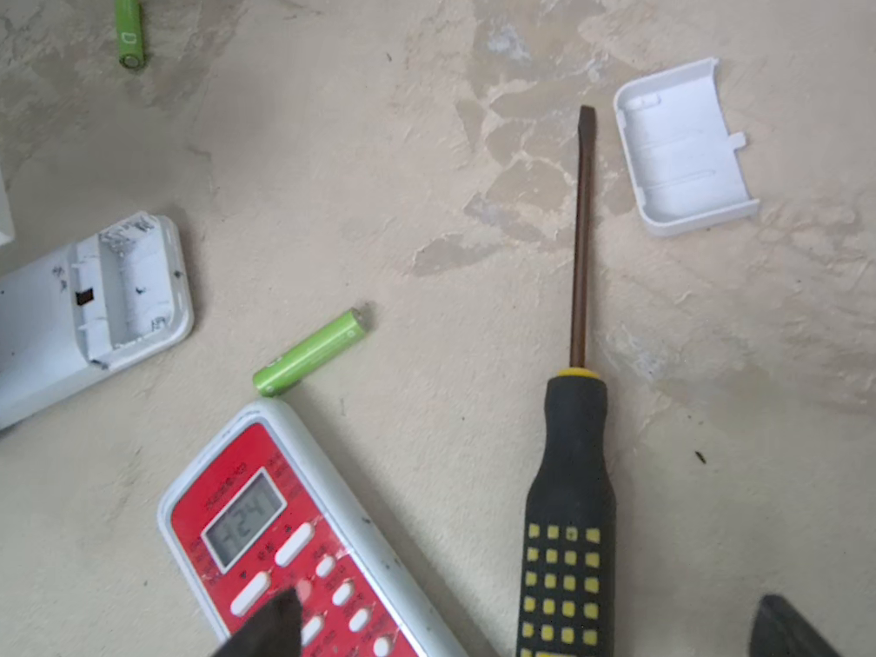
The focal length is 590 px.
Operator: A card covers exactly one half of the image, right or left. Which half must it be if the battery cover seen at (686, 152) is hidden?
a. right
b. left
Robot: a
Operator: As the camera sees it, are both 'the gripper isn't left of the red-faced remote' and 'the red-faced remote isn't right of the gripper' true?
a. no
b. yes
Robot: b
